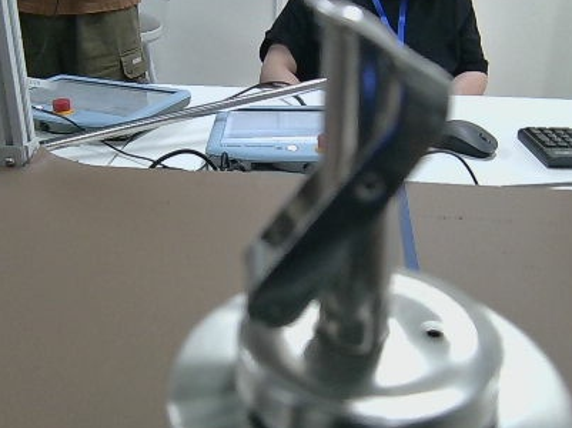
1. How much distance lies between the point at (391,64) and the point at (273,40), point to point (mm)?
~1619 millimetres
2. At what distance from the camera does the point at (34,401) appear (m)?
~0.368 metres
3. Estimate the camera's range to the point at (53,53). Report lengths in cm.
~160.1 centimetres
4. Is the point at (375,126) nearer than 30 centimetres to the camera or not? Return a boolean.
true
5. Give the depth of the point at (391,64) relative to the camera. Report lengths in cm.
~13.6 centimetres
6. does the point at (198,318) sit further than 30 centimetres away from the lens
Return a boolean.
true
